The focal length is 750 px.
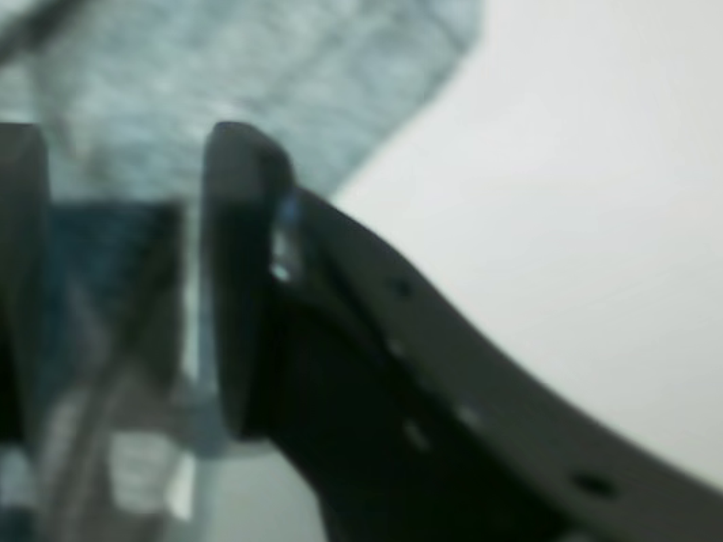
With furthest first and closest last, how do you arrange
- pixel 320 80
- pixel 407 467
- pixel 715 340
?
pixel 715 340 > pixel 320 80 > pixel 407 467

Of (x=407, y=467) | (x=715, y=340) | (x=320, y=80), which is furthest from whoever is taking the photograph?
(x=715, y=340)

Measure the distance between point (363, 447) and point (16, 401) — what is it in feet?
0.126

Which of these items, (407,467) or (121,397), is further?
(121,397)

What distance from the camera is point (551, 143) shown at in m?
0.130

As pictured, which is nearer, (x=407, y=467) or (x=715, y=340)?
(x=407, y=467)

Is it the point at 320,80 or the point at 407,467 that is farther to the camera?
the point at 320,80

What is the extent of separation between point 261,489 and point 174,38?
0.250 feet

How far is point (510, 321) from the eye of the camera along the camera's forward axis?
0.136 meters

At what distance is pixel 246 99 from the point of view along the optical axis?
10.3 cm

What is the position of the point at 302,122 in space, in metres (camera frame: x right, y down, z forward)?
(-0.008, -0.021, 0.106)

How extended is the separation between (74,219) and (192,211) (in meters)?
0.018

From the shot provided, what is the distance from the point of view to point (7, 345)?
0.075 m

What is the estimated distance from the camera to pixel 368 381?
73 millimetres

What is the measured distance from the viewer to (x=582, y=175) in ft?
0.434

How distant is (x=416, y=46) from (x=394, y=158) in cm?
2.2

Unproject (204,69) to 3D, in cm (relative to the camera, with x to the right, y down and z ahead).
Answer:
(-2.2, -2.8, 10.1)

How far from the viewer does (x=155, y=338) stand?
4.39 inches

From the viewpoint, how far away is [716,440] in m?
0.151

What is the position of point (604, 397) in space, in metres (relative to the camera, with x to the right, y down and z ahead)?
(0.039, 0.021, 0.144)

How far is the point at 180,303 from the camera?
11.1 cm

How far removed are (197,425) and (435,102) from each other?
63 mm
